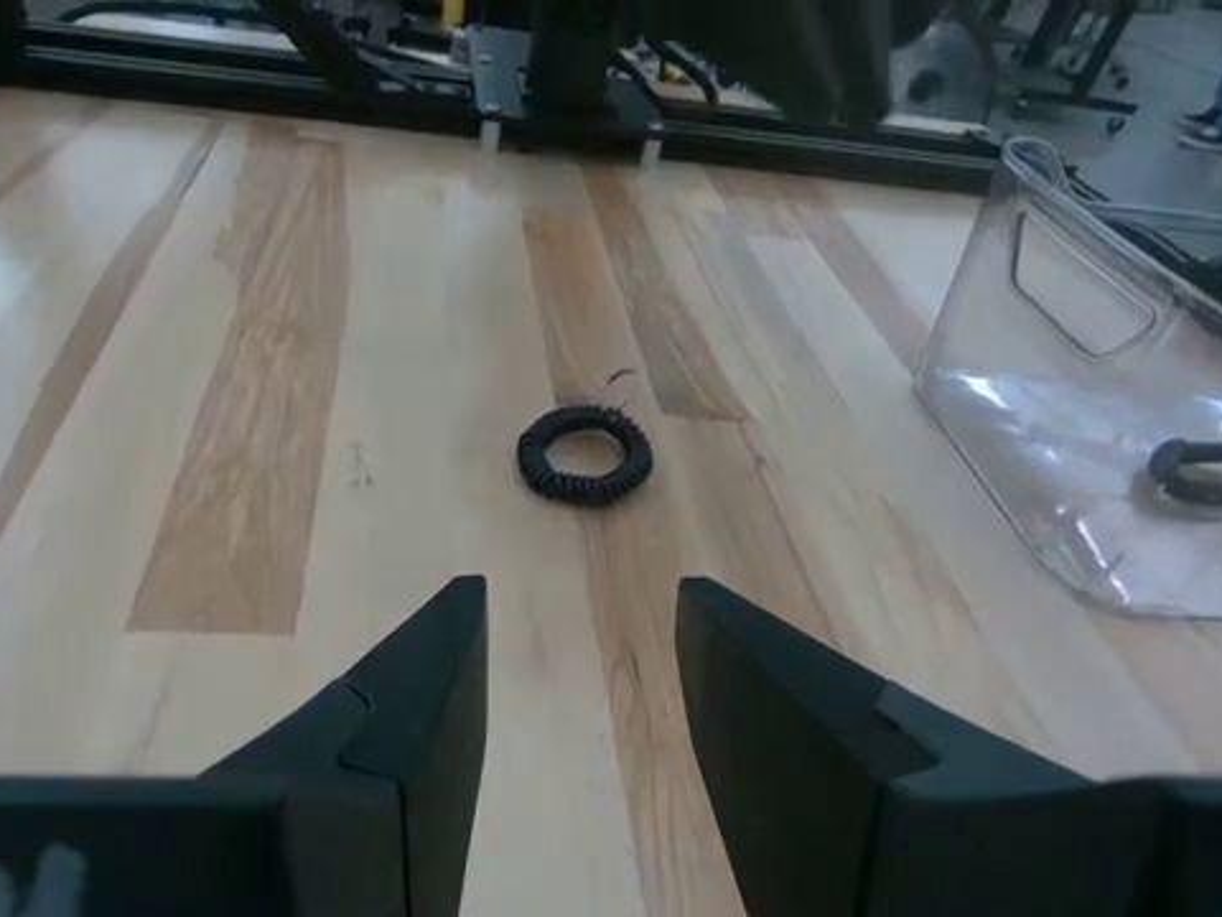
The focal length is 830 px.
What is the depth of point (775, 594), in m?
0.267
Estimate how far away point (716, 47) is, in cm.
26.1
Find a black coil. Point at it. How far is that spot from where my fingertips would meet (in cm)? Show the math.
Where the fingertips would meet: at (590, 609), depth ≈ 10.9 cm
Black coil: at (571, 487), depth ≈ 28.5 cm
Forward = object depth - fingertip depth = 28.5 - 10.9 = 17.6 cm
Right of the fingertips ≈ 1.1 cm
Down from the fingertips ≈ -1.1 cm
Straight-line distance = sqrt(forward^2 + right^2 + down^2) = sqrt(17.6^2 + 1.1^2 + (-1.1)^2) = 17.7 cm
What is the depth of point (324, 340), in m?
0.341
